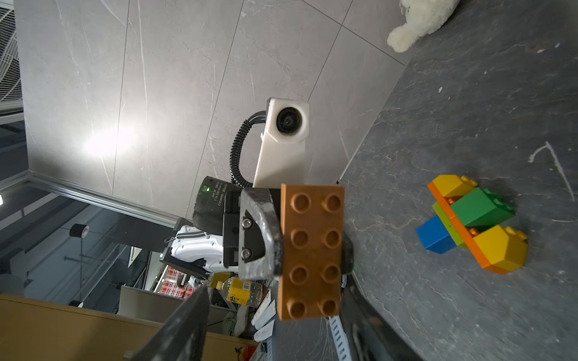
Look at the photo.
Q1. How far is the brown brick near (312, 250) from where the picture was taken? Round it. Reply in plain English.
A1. The camera's distance to the brown brick near (312, 250) comes out to 10 centimeters.

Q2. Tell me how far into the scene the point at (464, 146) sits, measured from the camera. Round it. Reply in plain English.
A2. Relative to the camera, the point at (464, 146) sits at a depth of 32 centimeters.

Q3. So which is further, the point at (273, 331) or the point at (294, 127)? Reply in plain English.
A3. Of the two, the point at (273, 331) and the point at (294, 127), the farther is the point at (273, 331).

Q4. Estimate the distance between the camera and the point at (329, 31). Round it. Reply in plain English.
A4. Measured from the camera, the point at (329, 31) is 54 centimeters away.

